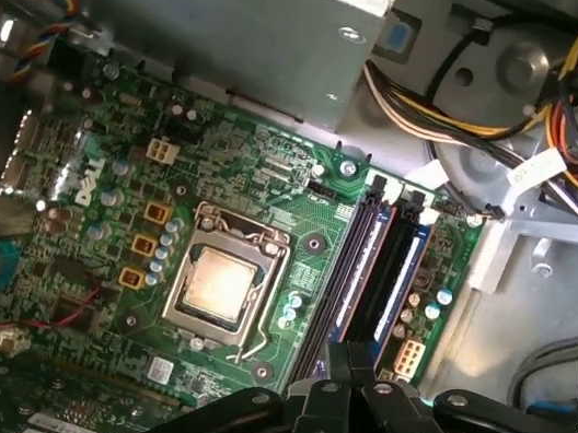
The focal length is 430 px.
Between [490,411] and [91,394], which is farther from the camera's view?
[91,394]

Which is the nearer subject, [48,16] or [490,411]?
[490,411]

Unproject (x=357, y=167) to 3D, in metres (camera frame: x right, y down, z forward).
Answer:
(0.036, -0.025, 0.225)

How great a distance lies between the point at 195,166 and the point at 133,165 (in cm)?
3.2

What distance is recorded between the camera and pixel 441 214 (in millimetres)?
226

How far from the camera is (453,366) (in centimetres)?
24.5

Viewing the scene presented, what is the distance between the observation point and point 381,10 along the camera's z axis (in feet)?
0.272

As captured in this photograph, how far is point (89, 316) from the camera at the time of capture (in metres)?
0.234

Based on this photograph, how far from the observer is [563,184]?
20.8cm

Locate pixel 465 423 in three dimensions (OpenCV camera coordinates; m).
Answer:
(0.041, 0.049, 0.098)

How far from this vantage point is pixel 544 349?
0.775 ft

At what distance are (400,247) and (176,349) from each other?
0.427 ft

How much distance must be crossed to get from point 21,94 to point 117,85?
6.1cm

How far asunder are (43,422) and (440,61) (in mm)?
256

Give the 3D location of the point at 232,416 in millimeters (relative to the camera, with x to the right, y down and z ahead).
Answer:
(-13, 46, 98)

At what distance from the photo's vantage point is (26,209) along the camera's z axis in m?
0.231

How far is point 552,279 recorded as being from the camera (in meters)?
0.241

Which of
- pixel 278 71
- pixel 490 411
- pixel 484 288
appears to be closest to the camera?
pixel 490 411

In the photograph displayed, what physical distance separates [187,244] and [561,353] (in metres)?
0.214

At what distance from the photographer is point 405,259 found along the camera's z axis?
0.206 meters

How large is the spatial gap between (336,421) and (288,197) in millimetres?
146

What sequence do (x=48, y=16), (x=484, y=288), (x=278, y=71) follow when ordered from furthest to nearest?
1. (x=484, y=288)
2. (x=48, y=16)
3. (x=278, y=71)

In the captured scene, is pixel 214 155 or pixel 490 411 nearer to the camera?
pixel 490 411
